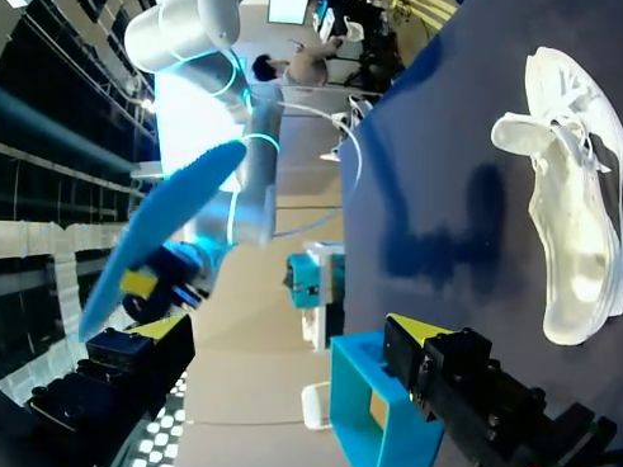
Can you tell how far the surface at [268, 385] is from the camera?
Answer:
Around 2319mm
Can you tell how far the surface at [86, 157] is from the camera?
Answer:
Around 3796mm
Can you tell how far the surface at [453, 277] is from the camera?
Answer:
Around 427mm
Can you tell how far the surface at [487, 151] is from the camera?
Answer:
Around 328mm
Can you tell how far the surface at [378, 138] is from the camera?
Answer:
Around 702mm
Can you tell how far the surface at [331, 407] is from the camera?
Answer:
Around 702mm
